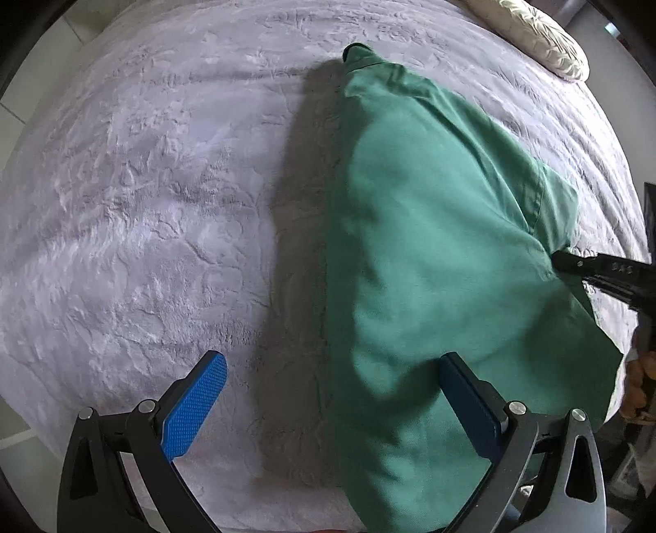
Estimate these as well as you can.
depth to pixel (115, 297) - 15.9 centimeters
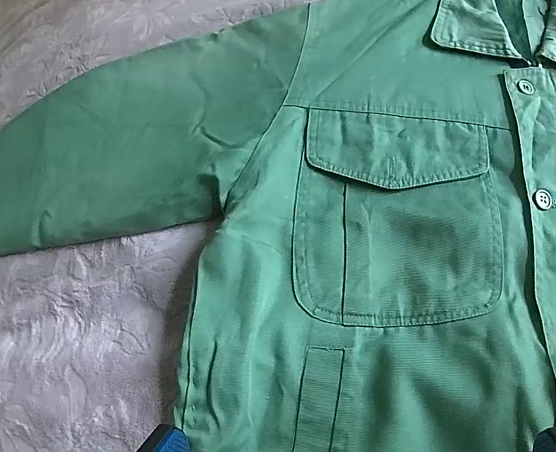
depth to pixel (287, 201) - 27.6 centimeters
